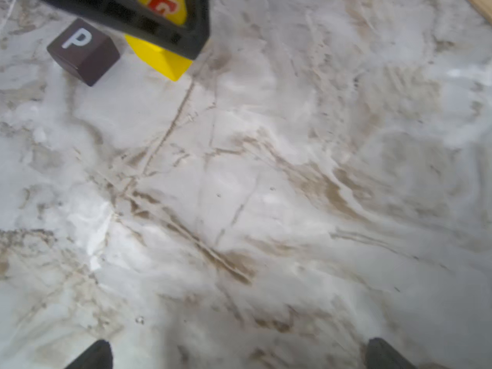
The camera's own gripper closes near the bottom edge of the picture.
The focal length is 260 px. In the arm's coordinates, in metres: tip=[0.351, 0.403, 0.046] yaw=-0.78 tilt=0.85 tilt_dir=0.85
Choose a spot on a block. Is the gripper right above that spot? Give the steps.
Block: pixel (83, 50)
Spot straight below the gripper: (244, 346)
Gap right in the picture ~ -0.097 m
Gap up in the picture ~ 0.154 m
Picture right, in the arm's axes = (cos(yaw), sin(yaw)) = (cos(-0.78), sin(-0.78)) = (0.711, -0.703)
Picture up, in the arm's axes = (-sin(yaw), cos(yaw)) = (0.703, 0.711)
Move = gap right * picture right + gap up * picture up = -0.097 * (0.711, -0.703) + 0.154 * (0.703, 0.711) = (0.039, 0.178) m
New position = tip + move = (0.351, 0.403) + (0.039, 0.178) = (0.390, 0.581) m
Length of the move = sqrt(0.039**2 + 0.178**2) = 0.182 m
Lined up (within 0.02 m)? 0.182 >= 0.02, so no
